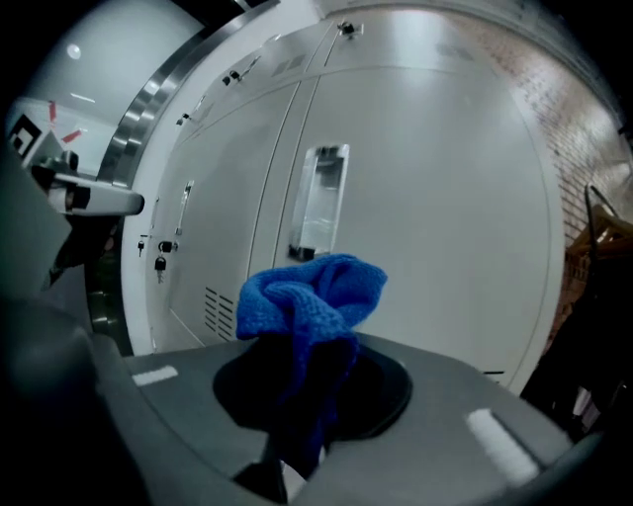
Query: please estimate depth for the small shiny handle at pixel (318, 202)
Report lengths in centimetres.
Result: 12.4 centimetres.
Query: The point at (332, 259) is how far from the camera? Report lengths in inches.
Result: 3.9 inches.
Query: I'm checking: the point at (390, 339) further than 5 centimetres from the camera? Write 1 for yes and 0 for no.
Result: 1
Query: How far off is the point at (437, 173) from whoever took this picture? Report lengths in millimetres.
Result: 89 millimetres.
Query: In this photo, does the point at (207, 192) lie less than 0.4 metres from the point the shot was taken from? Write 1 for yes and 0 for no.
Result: 1
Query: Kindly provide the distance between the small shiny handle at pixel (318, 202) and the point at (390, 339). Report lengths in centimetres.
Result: 12.4 centimetres.
